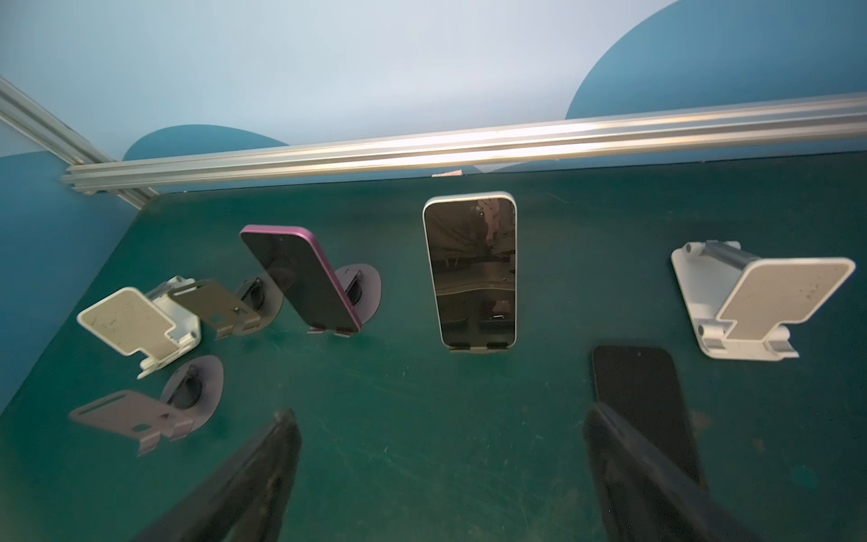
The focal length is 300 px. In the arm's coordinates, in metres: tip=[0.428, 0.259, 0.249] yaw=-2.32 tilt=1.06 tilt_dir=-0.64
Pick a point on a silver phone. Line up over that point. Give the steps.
Silver phone: at (471, 222)
Spot straight below the gripper: (482, 450)
Gap right in the picture: about 0.013 m, ignoring height (the point only appears left of the landing spot because of the viewpoint)
Gap up in the picture: about 0.134 m
Picture right, in the arm's axes = (cos(yaw), sin(yaw)) = (cos(-2.32), sin(-2.32)) = (-0.681, -0.732)
Picture up, in the arm's axes = (-sin(yaw), cos(yaw)) = (0.732, -0.681)
Move = gap right * picture right + gap up * picture up = 0.013 * (-0.681, -0.732) + 0.134 * (0.732, -0.681) = (0.089, -0.101) m
New position = tip + move = (0.428, 0.259) + (0.089, -0.101) = (0.517, 0.158) m
Distance to move = sqrt(0.089^2 + (-0.101)^2) = 0.135 m
Lined up before the move (within 0.02 m)? 0.135 >= 0.02, so no
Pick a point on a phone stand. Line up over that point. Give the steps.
Phone stand: at (745, 292)
Spot straight below the gripper: (482, 450)
Gap right in the picture: about 0.226 m
Gap up in the picture: about 0.097 m
Picture right, in the arm's axes = (cos(yaw), sin(yaw)) = (cos(-2.32), sin(-2.32)) = (-0.681, -0.732)
Picture up, in the arm's axes = (-sin(yaw), cos(yaw)) = (0.732, -0.681)
Move = gap right * picture right + gap up * picture up = 0.226 * (-0.681, -0.732) + 0.097 * (0.732, -0.681) = (-0.083, -0.231) m
New position = tip + move = (0.428, 0.259) + (-0.083, -0.231) = (0.345, 0.028) m
Distance to move = sqrt((-0.083)^2 + (-0.231)^2) = 0.245 m
Lined up before the move (within 0.02 m)? 0.245 >= 0.02, so no
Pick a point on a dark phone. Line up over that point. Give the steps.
Dark phone: at (287, 251)
Spot straight below the gripper: (482, 450)
Gap right in the picture: about -0.148 m
Gap up in the picture: about 0.136 m
Picture right, in the arm's axes = (cos(yaw), sin(yaw)) = (cos(-2.32), sin(-2.32)) = (-0.681, -0.732)
Picture up, in the arm's axes = (-sin(yaw), cos(yaw)) = (0.732, -0.681)
Move = gap right * picture right + gap up * picture up = -0.148 * (-0.681, -0.732) + 0.136 * (0.732, -0.681) = (0.200, 0.016) m
New position = tip + move = (0.428, 0.259) + (0.200, 0.016) = (0.628, 0.275) m
Distance to move = sqrt(0.200^2 + 0.016^2) = 0.201 m
Lined up before the move (within 0.02 m)? 0.201 >= 0.02, so no
